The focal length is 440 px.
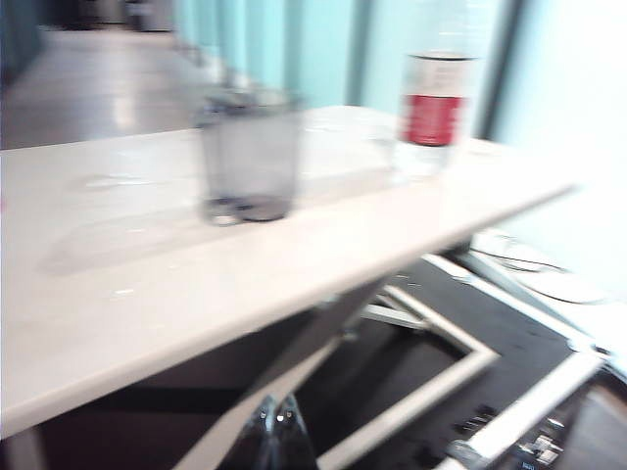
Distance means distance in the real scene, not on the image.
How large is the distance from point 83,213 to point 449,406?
53.7 cm

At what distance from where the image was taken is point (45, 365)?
0.234m

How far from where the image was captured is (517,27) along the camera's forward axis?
4.727 feet

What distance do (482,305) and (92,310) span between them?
75.0 cm

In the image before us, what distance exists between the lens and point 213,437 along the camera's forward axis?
0.475 meters

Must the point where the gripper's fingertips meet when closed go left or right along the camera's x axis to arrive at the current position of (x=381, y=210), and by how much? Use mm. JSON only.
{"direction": "right", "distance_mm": 67}

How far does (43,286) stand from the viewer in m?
0.295

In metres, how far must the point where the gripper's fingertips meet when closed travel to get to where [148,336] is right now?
0.187

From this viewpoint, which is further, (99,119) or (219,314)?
(99,119)

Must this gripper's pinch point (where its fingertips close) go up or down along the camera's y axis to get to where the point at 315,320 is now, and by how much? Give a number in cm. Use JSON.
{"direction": "down", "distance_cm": 6.1}

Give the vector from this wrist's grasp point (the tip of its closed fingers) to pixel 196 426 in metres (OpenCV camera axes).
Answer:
(-0.149, 0.203, 0.471)

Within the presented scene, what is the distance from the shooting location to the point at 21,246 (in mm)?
339

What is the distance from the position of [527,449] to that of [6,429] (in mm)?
657

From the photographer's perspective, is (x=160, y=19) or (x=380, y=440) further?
(x=160, y=19)

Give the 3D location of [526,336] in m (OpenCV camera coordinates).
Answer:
(0.362, 0.177, 0.790)

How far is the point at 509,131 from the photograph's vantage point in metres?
1.556

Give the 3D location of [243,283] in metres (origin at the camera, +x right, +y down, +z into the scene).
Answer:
(-0.054, 0.033, 0.308)

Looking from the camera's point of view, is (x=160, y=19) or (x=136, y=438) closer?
(x=136, y=438)

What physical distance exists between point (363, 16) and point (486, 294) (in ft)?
5.675

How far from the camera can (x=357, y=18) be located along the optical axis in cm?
221.7

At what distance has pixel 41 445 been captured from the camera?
1.761 ft

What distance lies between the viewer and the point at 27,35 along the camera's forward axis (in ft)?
15.975

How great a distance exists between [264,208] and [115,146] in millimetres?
295

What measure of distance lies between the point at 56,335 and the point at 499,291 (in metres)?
0.835

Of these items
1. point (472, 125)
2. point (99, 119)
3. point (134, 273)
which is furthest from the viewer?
point (99, 119)

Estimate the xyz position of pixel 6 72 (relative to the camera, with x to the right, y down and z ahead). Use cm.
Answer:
(-298.4, -154.6, 419.9)

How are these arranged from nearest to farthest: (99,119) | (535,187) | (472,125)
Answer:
(535,187) → (472,125) → (99,119)
